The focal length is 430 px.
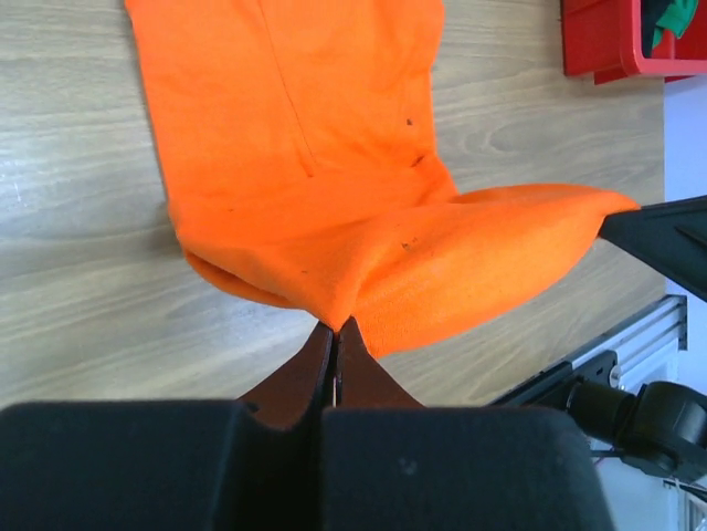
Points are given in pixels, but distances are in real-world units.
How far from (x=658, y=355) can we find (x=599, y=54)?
1.539ft

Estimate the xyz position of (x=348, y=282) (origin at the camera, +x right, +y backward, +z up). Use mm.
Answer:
(-3, -145, -4)

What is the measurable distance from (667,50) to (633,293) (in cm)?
31.8

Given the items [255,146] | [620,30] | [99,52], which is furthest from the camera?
[620,30]

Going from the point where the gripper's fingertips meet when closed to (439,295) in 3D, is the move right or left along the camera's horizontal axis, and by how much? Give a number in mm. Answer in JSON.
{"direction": "right", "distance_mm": 39}

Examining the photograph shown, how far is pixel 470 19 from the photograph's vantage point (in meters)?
0.379

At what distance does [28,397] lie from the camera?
0.228m

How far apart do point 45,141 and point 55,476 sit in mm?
252

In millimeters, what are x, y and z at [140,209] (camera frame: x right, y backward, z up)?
(-125, -250, 36)

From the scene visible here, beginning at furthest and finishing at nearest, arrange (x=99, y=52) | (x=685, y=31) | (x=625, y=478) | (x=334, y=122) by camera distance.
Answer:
1. (x=625, y=478)
2. (x=685, y=31)
3. (x=334, y=122)
4. (x=99, y=52)

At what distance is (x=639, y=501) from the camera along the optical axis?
0.646 metres

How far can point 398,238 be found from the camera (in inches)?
6.69

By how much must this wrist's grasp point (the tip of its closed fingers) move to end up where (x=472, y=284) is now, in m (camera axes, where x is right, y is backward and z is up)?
(0.054, -0.031, 0.013)

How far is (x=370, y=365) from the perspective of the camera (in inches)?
3.85

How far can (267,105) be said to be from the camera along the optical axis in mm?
283

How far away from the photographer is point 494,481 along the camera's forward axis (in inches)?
1.17

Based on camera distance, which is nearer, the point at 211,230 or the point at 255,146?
the point at 211,230

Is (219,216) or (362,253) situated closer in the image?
(362,253)

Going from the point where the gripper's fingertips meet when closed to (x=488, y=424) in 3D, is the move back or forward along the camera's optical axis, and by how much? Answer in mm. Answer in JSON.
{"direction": "back", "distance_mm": 117}

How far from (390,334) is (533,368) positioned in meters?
0.376

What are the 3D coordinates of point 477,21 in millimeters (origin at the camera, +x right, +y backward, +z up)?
(109, -384, 223)

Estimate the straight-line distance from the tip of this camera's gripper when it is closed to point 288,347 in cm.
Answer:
17.1

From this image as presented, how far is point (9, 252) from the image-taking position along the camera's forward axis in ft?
0.716

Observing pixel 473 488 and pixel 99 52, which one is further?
pixel 99 52

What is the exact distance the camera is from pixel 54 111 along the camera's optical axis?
0.223m

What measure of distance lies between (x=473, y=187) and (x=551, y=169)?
0.124 metres

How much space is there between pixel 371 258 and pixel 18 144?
0.195 m
